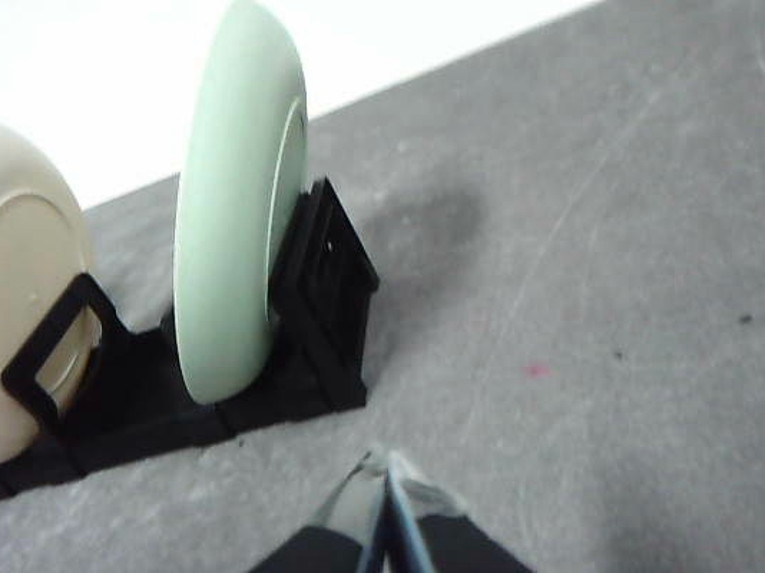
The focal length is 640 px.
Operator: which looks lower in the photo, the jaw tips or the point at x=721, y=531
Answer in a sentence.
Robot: The point at x=721, y=531 is lower in the photo.
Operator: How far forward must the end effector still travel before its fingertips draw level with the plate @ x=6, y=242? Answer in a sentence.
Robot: Along where the gripper points, the separation between its tips and the plate @ x=6, y=242 is 0.226m.
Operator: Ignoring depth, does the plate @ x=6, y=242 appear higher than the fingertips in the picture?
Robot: Yes.
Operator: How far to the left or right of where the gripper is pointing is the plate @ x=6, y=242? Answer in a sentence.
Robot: Seen from the wrist camera, the plate @ x=6, y=242 is offset from the fingertips by 0.202m left.
